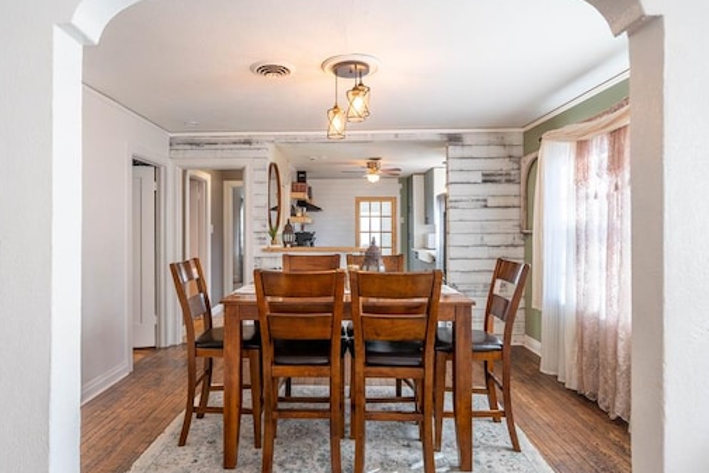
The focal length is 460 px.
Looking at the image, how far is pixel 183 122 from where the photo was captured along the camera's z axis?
4.42 m

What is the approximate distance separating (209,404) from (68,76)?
2.56 meters

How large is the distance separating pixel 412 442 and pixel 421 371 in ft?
2.33

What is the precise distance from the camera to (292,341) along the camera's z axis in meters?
2.41

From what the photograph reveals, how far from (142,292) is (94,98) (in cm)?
208

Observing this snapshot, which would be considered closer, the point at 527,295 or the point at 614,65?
the point at 614,65

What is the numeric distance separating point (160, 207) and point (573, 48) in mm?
3846

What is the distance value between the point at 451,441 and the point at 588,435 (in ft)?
2.72

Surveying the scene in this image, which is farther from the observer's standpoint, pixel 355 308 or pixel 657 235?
pixel 355 308

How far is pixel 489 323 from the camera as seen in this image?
9.77ft

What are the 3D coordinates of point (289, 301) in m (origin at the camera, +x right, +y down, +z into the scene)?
(-0.30, 0.30, 2.13)

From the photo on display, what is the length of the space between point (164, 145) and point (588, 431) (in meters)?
4.43

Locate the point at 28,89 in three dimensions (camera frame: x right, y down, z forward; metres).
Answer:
(-0.78, -0.35, 1.07)

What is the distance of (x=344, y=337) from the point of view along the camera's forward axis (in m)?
2.63

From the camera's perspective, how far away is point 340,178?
941 cm

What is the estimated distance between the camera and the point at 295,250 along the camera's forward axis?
4757 mm

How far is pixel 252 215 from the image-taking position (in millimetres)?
4931

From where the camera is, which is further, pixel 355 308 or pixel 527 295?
pixel 527 295

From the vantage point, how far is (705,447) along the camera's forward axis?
3.54ft

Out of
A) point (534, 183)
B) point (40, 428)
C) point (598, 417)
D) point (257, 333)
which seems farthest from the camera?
point (534, 183)

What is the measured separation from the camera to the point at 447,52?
2748mm

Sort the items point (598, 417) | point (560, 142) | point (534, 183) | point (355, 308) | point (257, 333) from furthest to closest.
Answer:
point (534, 183) > point (560, 142) > point (598, 417) > point (257, 333) > point (355, 308)

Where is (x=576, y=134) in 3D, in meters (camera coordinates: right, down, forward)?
(1.61, -0.75, 3.40)
